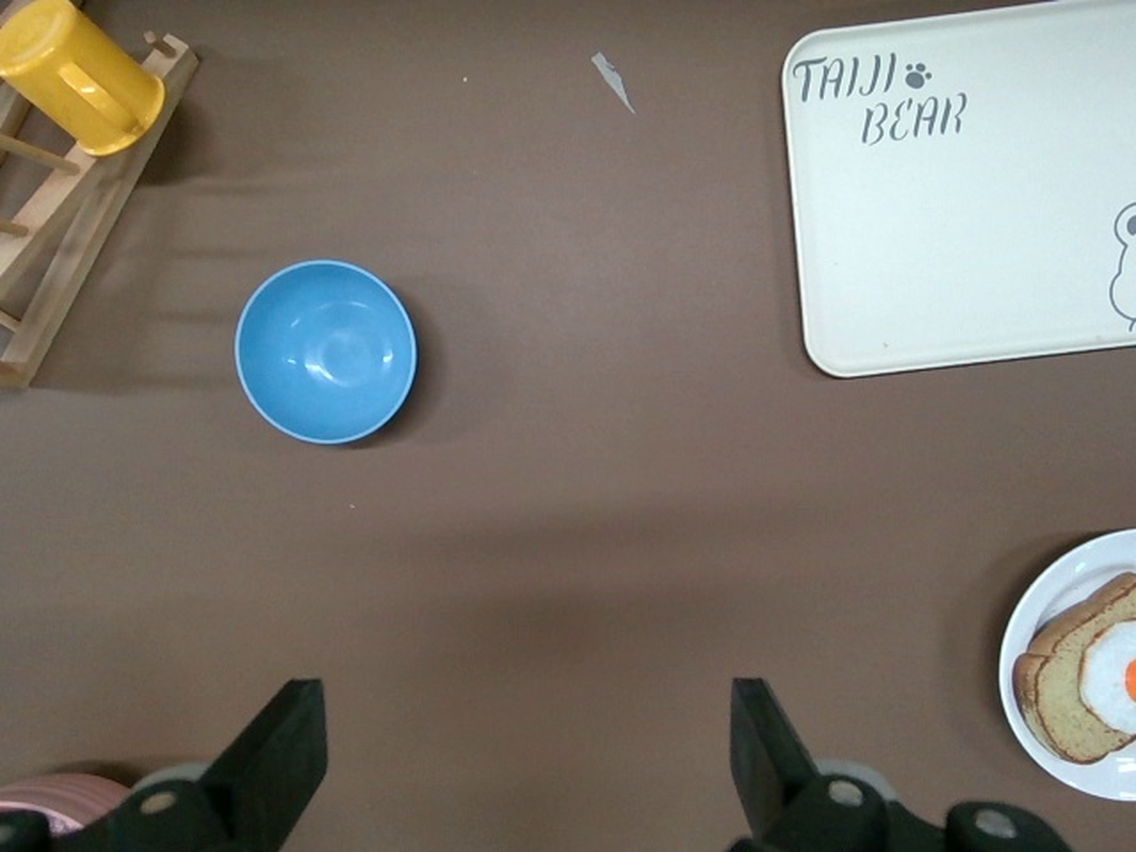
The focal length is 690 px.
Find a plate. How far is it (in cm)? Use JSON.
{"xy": [1103, 558], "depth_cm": 54.5}
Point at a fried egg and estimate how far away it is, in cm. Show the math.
Location: (1110, 655)
Edge pixels: (1107, 629), (1107, 725)
Apparent size = 725 - 629 = 96 px
Actual size ≈ 7.6 cm
Depth = focal length · actual size / apparent size = 690 · 7.6 / 96 = 54.6 cm
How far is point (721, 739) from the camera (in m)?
0.576
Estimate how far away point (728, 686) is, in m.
0.573
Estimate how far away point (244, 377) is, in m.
0.526
